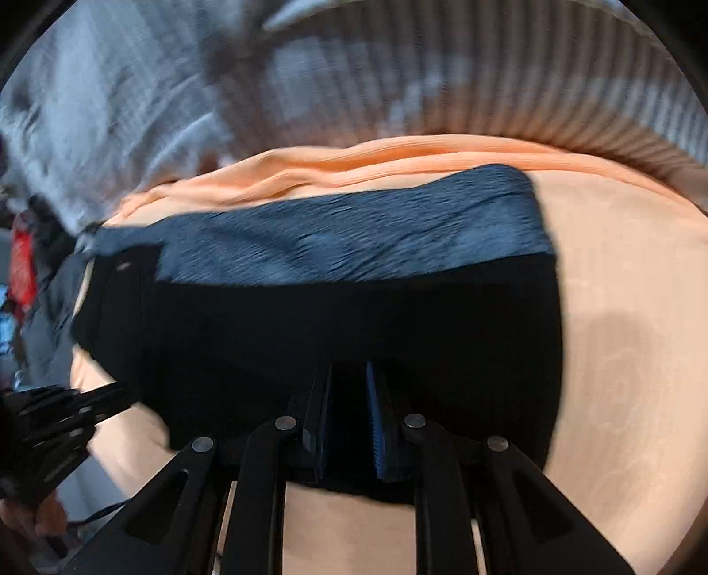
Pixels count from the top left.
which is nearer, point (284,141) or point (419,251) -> point (419,251)
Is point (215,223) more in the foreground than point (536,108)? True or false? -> false
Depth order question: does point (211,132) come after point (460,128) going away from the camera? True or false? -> true
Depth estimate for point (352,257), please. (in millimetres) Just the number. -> 142
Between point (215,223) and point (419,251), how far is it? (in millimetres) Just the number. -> 148
